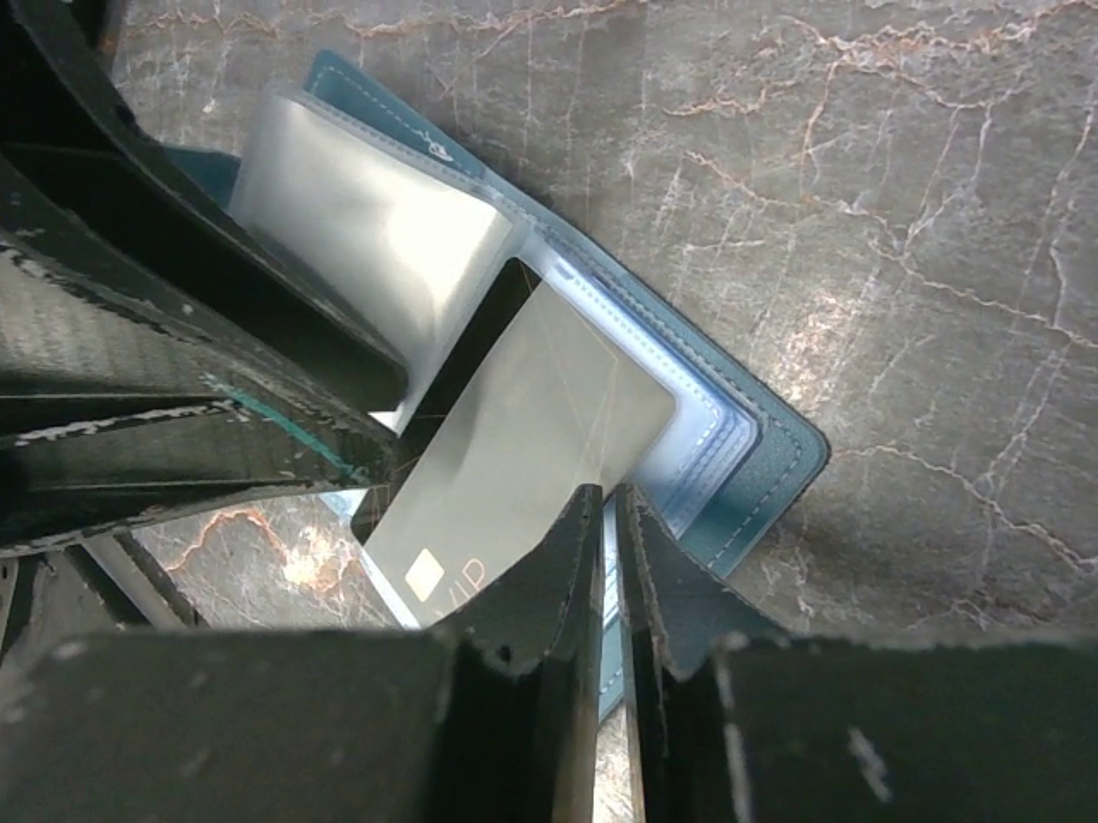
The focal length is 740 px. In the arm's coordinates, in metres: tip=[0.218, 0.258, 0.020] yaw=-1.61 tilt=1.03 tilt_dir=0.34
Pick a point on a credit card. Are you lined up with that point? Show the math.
Credit card: at (520, 431)
Going straight down, the gripper lands at: (644, 495)
Gap right in the image ≈ -0.025 m
Gap up in the image ≈ 0.014 m
Image right, in the arm's axes = (cos(yaw), sin(yaw)) = (cos(-1.61), sin(-1.61)) = (-0.039, -0.999)
Image up, in the arm's axes = (-sin(yaw), cos(yaw)) = (0.999, -0.039)
Move = gap right × image right + gap up × image up = -0.025 × (-0.039, -0.999) + 0.014 × (0.999, -0.039) = (0.015, 0.024) m
New position = tip + move = (0.218, 0.258) + (0.015, 0.024) = (0.233, 0.282) m
Distance to move = √(0.015² + 0.024²) = 0.028 m
Lined up (within 0.02 m)? 0.028 ≥ 0.02, so no
